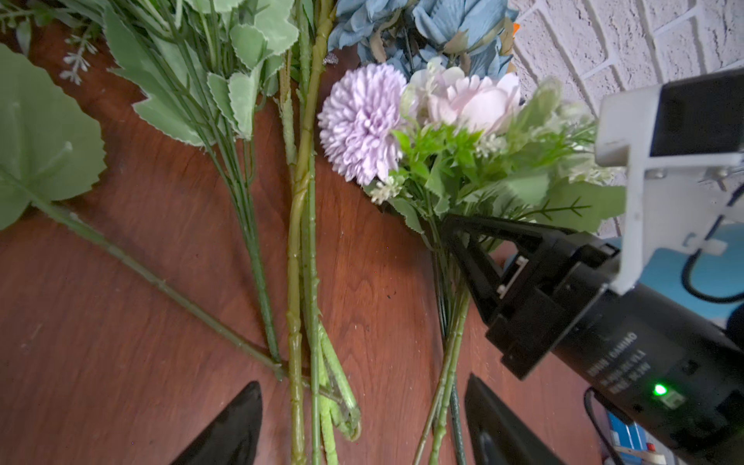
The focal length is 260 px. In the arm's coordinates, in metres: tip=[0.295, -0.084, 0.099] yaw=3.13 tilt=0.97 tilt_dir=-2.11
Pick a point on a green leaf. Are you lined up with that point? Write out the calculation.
Green leaf: at (60, 152)
Where the gripper would land if it went straight down: (288, 374)
Error right in the picture ≈ -0.111 m
Error up in the picture ≈ 0.090 m
Picture right, in the arm's axes = (cos(yaw), sin(yaw)) = (cos(3.13), sin(3.13)) = (-1.000, 0.012)
Picture up, in the arm's axes = (-sin(yaw), cos(yaw)) = (-0.012, -1.000)
Move = error right × picture right + error up × picture up = -0.111 × (-1.000, 0.012) + 0.090 × (-0.012, -1.000) = (0.110, -0.091) m
Target = tip + move = (0.295, -0.084) + (0.110, -0.091) = (0.405, -0.175) m
Length of the move = √(0.110² + (-0.091)²) = 0.143 m
Lined up (within 0.02 m)? 0.143 ≥ 0.02, so no
